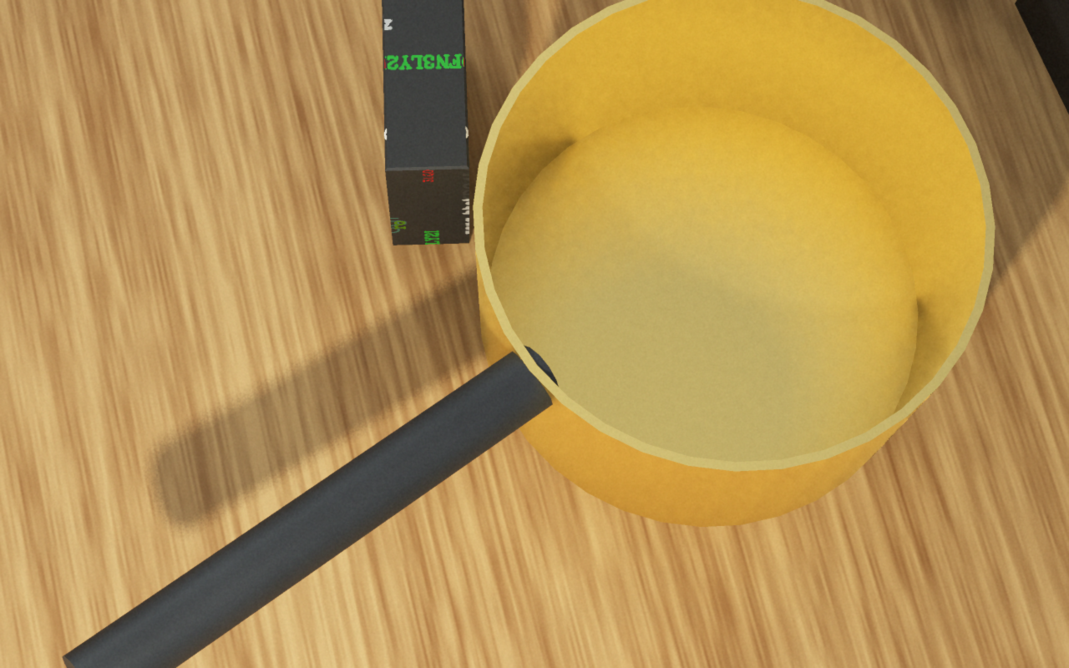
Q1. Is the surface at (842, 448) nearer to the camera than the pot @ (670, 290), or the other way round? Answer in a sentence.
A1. The surface at (842, 448) is nearer the lens.

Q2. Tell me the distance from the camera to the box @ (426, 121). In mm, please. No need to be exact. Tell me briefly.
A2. 678mm.

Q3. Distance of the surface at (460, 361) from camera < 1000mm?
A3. Yes

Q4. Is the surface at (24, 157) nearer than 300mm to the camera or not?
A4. No

